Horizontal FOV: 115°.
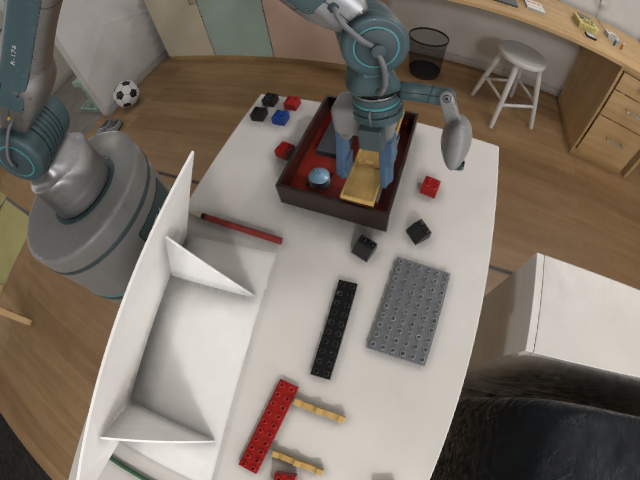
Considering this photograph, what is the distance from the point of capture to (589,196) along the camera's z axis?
4.456ft

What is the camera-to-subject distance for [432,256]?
52.4cm

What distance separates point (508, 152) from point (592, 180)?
60.8 cm

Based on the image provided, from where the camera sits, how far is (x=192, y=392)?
454 mm

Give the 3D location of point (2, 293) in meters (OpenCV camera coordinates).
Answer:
(-2.265, 0.382, 1.448)

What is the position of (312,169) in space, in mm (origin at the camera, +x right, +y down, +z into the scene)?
(-15, -137, 608)

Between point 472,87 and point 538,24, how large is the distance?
0.812m

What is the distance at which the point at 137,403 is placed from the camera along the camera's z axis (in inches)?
17.62

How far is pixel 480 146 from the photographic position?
0.623m

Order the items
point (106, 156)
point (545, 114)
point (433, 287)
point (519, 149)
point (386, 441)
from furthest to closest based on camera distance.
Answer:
1. point (545, 114)
2. point (519, 149)
3. point (106, 156)
4. point (433, 287)
5. point (386, 441)

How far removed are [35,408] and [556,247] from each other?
9.511ft

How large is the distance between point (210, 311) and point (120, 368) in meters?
0.215

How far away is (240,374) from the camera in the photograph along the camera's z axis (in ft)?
1.531

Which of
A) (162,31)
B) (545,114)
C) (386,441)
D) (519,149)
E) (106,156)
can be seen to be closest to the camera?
(386,441)

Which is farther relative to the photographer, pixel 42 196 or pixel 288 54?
pixel 288 54

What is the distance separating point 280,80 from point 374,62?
1.907 metres

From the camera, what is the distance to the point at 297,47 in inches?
73.57

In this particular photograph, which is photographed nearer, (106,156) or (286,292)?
(286,292)

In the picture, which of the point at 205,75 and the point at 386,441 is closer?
the point at 386,441

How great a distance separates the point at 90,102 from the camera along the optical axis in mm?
2198

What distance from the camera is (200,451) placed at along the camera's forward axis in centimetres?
40.9

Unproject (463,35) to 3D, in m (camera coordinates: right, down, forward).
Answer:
(0.981, -1.398, 1.718)

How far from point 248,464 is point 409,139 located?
2.054 ft
